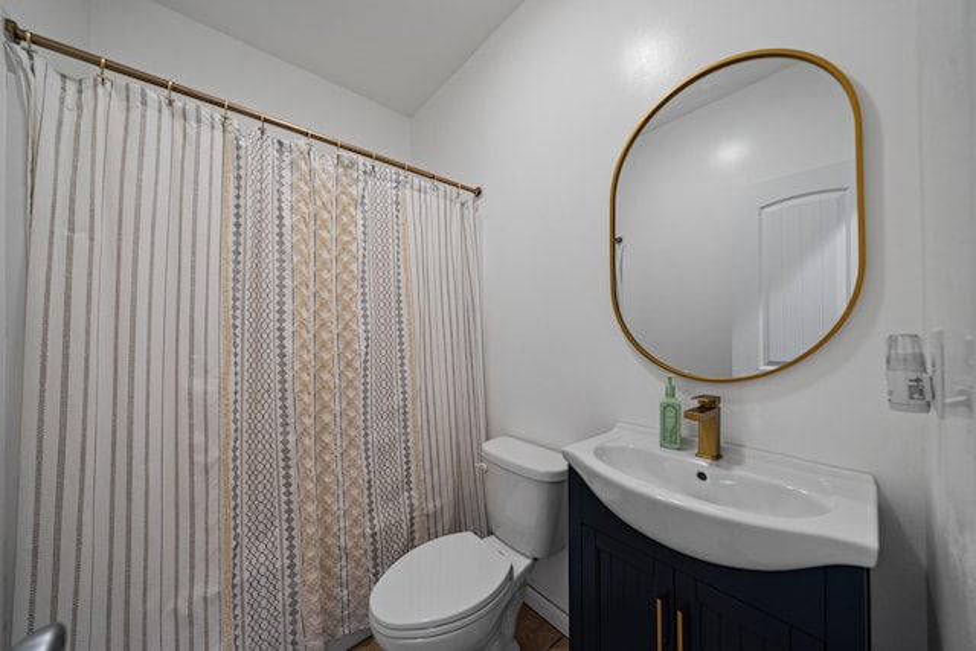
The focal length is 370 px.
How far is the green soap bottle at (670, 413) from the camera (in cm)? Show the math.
Edge pixels: (670, 376), (670, 449)
Actual size ≈ 20.5 cm
Apparent size = 449 - 376 = 73 px
Depth = focal length · actual size / apparent size = 370 · 20.5 / 73 = 103.9 cm
